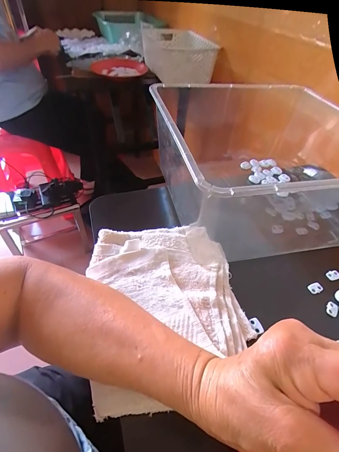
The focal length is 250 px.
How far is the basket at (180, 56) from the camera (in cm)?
98.4
